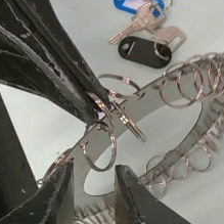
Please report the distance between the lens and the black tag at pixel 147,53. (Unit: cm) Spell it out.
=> thirty-four centimetres
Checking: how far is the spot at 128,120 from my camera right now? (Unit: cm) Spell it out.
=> eighteen centimetres
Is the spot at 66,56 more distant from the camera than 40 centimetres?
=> no
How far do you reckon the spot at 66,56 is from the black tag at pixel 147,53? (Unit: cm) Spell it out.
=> eighteen centimetres
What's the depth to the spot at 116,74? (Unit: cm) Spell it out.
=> thirty-five centimetres
